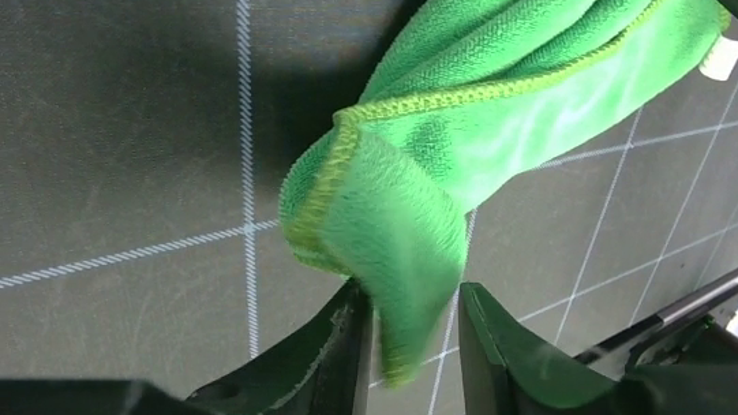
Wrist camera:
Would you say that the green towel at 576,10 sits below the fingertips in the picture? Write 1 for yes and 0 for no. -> 0
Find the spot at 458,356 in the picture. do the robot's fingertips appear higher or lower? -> higher
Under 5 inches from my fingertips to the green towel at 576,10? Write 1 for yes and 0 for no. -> 1
